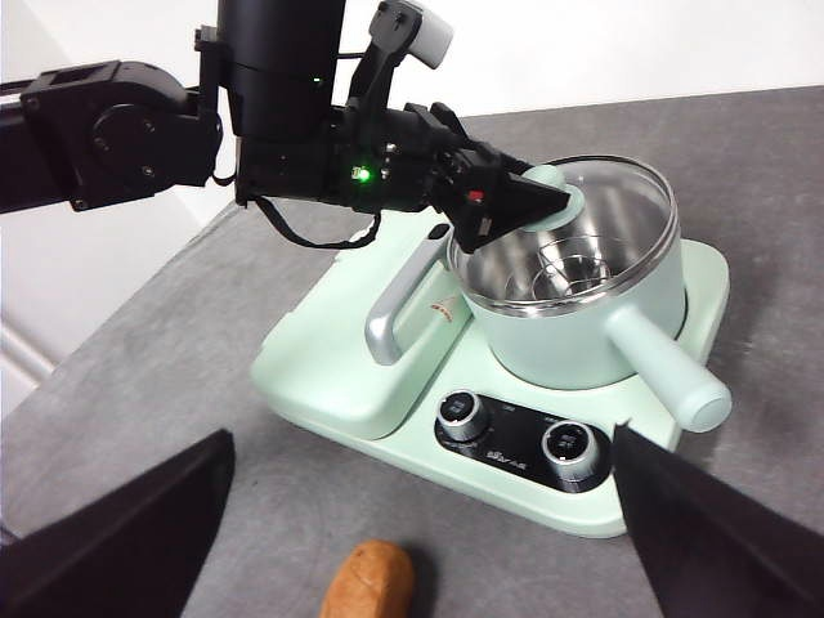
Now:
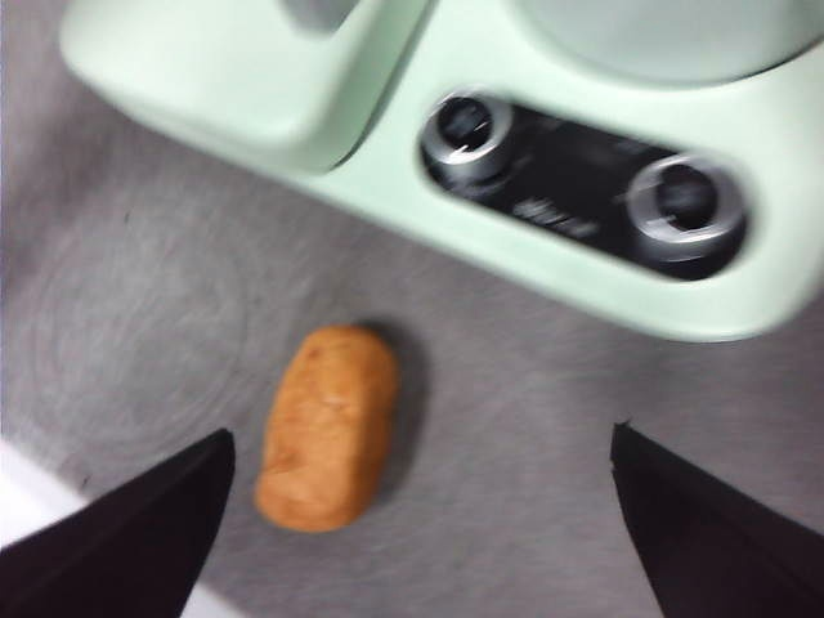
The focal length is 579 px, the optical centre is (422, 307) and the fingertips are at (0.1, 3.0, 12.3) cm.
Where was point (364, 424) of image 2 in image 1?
[385, 598]
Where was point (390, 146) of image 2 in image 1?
[420, 422]
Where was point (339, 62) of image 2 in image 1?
[396, 376]
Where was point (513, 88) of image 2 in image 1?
[486, 388]
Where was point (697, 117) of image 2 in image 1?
[579, 405]
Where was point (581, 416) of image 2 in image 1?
[534, 610]
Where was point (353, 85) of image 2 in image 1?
[402, 388]
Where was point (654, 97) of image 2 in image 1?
[557, 395]
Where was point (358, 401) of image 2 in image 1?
[383, 582]
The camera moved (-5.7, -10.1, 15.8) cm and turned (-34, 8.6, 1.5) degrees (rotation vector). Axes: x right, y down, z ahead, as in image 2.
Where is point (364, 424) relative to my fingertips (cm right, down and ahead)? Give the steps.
Same point in image 1: (385, 598)
Lens distortion: small
Corrected for the turn = (385, 598) rotated by (34, -8.6, -1.5) degrees = (305, 236)
Disparity in y = 236 - 424 = -188 px
Pixels from centre = 236 - 307 = -71 px
Depth = (focal length · move down - pixels from centre · move ahead) / disparity = (579 · (-10.1) - (-71) · 15.8) / (-188) = (-5847.9 - (-1121.8)) / (-188) = -4726.1 / (-188) = 25.1 cm
Right of the camera = (x - centre x) · depth / focal length = (364 - 422) · 25.1 / 579 = -2.5 cm
Down from the camera = (y - centre y) · depth / focal length = (424 - 307) · 25.1 / 579 = 5.1 cm
From the fingertips = (right, down, depth) - fingertips = (-2.5, 5.1, 25.1) - (0.1, 3.0, 12.3) = (-2.6, 2.1, 12.8) cm
Is that point where the fingertips would close? no
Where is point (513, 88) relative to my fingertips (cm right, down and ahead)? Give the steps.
Same point in image 1: (486, 388)
Lens distortion: small
Corrected for the turn = (486, 388) rotated by (34, -8.6, -1.5) degrees = (395, 23)
Disparity in x = 395 - 513 = -118 px
Pixels from centre = 395 - 422 = -27 px
Depth = (focal length · move right - pixels from centre · move ahead) / disparity = (579 · (-5.7) - (-27) · 15.8) / (-118) = (-3300.3 - (-426.6)) / (-118) = -2873.7 / (-118) = 24.4 cm
Right of the camera = (x - centre x) · depth / focal length = (513 - 422) · 24.4 / 579 = 3.8 cm
Down from the camera = (y - centre y) · depth / focal length = (88 - 307) · 24.4 / 579 = -9.2 cm
From the fingertips = (right, down, depth) - fingertips = (3.8, -9.2, 24.4) - (0.1, 3.0, 12.3) = (3.7, -12.2, 12.1) cm
Is that point where the fingertips would close? no
